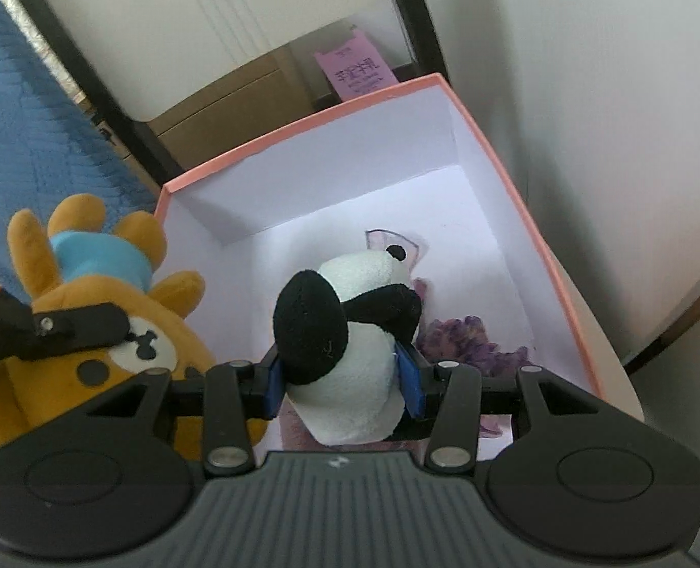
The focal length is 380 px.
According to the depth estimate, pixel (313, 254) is 37 cm from the camera.
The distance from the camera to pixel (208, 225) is 39 cm.
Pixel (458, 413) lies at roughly 8 cm from the camera.
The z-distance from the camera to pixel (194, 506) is 5 cm.
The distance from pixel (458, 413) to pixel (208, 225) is 37 cm.
